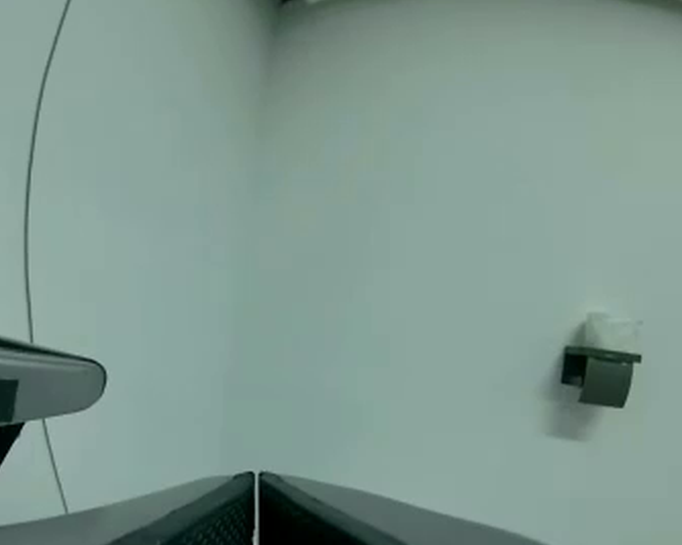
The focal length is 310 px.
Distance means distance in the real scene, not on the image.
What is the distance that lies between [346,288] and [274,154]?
1.995 ft

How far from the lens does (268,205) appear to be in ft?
3.697

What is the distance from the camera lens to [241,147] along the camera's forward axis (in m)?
1.083

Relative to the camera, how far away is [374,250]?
981mm

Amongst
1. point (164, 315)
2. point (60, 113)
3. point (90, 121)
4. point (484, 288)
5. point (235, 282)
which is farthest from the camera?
point (235, 282)

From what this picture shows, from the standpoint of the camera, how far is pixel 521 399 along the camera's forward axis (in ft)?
2.555

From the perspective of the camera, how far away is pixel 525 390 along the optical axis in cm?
78.1

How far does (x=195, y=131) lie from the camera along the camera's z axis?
85.0cm

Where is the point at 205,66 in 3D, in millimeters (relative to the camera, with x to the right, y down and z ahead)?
(-403, -702, 884)

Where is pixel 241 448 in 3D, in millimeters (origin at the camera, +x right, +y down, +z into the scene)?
(-336, 631, 948)

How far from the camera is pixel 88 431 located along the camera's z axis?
18.63 inches

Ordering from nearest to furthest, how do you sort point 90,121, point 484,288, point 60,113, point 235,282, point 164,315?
point 60,113 < point 90,121 < point 164,315 < point 484,288 < point 235,282

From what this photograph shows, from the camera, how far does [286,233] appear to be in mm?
1080

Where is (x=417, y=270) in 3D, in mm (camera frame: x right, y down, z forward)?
(225, -8, 932)

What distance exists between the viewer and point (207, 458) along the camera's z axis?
86.7 cm

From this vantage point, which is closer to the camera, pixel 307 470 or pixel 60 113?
pixel 60 113

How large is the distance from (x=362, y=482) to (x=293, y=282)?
0.686m

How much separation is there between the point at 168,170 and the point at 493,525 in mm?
1361

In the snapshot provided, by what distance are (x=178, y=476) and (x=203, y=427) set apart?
0.182 metres

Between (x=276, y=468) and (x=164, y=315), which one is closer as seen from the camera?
(x=164, y=315)

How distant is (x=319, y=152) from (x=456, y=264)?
606 millimetres

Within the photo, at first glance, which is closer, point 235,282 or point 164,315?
point 164,315

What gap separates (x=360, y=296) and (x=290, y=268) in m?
0.260
